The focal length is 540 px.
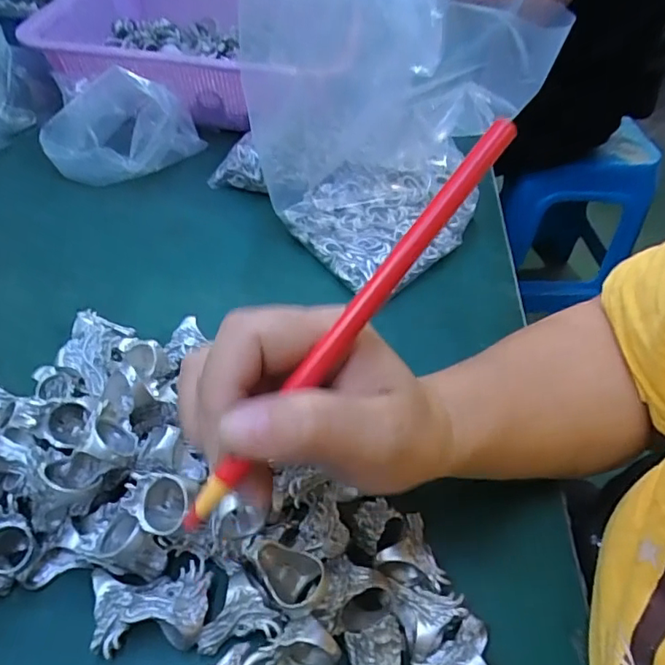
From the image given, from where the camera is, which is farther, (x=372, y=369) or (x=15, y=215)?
(x=15, y=215)

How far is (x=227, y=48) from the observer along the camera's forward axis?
595mm

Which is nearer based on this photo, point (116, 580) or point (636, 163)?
point (116, 580)

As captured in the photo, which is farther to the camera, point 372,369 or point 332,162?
point 332,162

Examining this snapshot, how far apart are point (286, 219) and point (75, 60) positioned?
0.829 ft

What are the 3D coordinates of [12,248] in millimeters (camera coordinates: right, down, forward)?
(-247, -65, 424)

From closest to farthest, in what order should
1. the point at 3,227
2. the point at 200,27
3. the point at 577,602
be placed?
1. the point at 577,602
2. the point at 3,227
3. the point at 200,27

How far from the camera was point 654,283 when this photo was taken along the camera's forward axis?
0.27 metres

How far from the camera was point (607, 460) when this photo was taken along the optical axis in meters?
0.29

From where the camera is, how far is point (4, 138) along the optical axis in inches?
20.28

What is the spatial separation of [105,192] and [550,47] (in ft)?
1.21

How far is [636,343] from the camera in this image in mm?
274

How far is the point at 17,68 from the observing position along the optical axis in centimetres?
53.4

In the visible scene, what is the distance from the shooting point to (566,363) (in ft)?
0.90

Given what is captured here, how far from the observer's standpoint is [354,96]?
461 millimetres

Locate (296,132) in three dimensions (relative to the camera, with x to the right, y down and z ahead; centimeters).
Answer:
(-3.1, -17.4, 47.0)

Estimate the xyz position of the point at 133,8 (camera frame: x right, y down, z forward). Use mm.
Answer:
(-228, -371, 622)

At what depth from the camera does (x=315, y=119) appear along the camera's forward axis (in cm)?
47.2

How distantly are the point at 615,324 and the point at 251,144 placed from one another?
1.065ft

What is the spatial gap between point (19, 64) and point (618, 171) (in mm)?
915

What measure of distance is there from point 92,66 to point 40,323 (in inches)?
10.27

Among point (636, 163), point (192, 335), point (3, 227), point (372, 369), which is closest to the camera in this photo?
point (372, 369)

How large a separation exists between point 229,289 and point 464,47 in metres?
0.24
